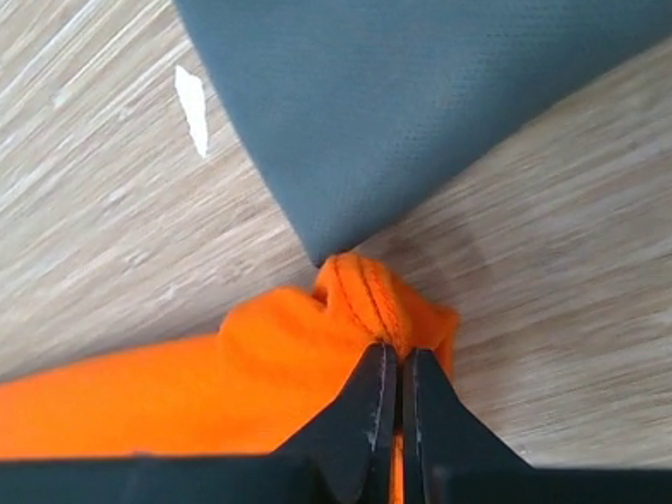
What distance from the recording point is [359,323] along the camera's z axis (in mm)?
156

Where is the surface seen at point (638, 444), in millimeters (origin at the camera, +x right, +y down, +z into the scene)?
(67, 43, 141)

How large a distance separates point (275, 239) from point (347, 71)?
69 millimetres

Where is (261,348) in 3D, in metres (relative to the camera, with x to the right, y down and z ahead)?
(-0.020, 0.026, 0.184)

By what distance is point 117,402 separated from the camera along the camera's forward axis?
23.4 centimetres

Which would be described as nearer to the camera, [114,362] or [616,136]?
[616,136]

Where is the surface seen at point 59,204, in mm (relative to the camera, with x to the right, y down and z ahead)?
(-104, -17, 267)

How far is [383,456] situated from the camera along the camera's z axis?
0.278 feet

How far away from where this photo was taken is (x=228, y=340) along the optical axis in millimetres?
193

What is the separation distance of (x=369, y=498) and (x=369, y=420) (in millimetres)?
31

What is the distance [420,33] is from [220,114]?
0.093m

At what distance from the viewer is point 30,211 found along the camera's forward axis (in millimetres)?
280

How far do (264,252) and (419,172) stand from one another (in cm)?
7.3

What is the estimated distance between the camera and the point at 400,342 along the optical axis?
0.146m

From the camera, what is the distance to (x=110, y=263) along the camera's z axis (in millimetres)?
251

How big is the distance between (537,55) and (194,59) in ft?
0.411

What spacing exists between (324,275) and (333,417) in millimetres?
66

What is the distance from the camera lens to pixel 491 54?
0.125 m

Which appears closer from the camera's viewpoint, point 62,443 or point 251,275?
point 251,275

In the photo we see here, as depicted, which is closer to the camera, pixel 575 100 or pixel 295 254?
pixel 575 100

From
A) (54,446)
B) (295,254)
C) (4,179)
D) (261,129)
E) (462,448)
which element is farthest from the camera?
(4,179)

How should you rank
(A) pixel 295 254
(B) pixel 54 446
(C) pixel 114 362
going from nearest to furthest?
(A) pixel 295 254 → (C) pixel 114 362 → (B) pixel 54 446

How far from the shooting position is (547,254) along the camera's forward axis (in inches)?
5.92
